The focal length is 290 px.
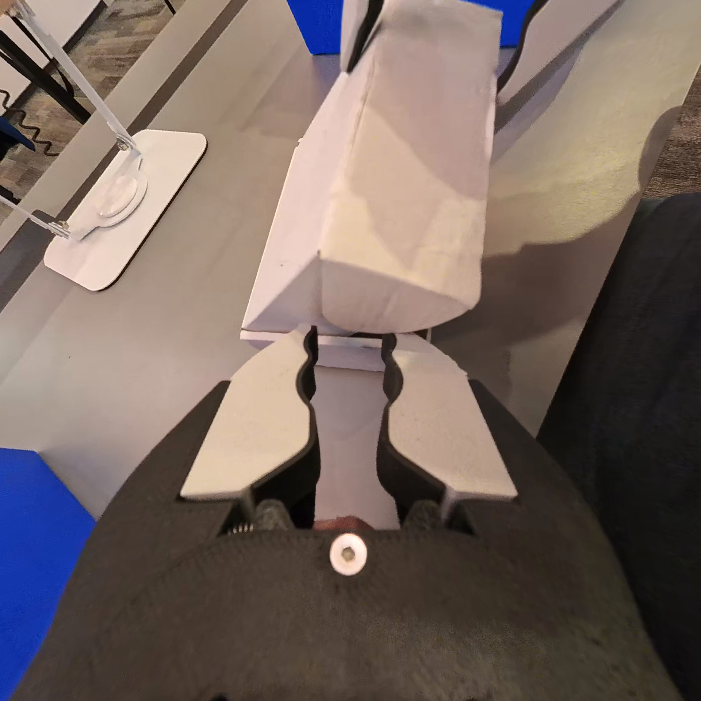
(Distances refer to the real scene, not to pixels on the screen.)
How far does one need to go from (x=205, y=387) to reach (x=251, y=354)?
4.6cm

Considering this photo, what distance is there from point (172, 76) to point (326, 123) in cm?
50.4

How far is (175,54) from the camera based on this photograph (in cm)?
47.0

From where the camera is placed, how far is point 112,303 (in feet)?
1.013

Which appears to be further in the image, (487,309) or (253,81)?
(253,81)

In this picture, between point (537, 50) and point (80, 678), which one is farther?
point (537, 50)

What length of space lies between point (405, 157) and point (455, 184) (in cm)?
1.9

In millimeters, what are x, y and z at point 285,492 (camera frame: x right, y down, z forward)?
(-15, 34, 70)

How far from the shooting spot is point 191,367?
0.247 m

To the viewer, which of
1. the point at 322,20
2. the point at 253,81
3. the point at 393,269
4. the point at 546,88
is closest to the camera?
the point at 393,269

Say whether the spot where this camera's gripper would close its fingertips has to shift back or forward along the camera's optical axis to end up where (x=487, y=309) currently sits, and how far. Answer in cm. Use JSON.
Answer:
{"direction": "forward", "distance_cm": 4.5}

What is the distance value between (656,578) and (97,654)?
0.176 metres

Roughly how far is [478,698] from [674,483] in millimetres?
142

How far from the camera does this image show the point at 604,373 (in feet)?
0.517

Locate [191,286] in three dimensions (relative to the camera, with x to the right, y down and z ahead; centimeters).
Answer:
(-15.1, -6.1, 28.0)

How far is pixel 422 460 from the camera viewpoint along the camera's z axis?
2.69 inches

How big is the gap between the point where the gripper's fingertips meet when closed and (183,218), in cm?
28.6

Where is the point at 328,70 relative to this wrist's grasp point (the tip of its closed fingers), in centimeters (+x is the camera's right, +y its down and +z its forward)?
(-2.5, -30.0, 18.4)

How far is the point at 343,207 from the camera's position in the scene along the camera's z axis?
91mm

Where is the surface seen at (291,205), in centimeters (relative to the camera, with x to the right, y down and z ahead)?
(-3.0, -7.3, 14.9)

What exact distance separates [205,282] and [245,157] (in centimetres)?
15.5

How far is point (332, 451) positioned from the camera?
0.618 feet

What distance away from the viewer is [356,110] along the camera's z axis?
0.343 ft

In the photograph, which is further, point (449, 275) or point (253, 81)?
point (253, 81)

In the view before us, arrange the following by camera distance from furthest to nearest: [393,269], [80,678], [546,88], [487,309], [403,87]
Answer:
[546,88]
[487,309]
[403,87]
[393,269]
[80,678]

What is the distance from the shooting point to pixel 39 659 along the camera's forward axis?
4.2 centimetres

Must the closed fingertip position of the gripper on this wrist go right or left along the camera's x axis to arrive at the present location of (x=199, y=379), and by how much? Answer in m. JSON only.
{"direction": "left", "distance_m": 0.123}
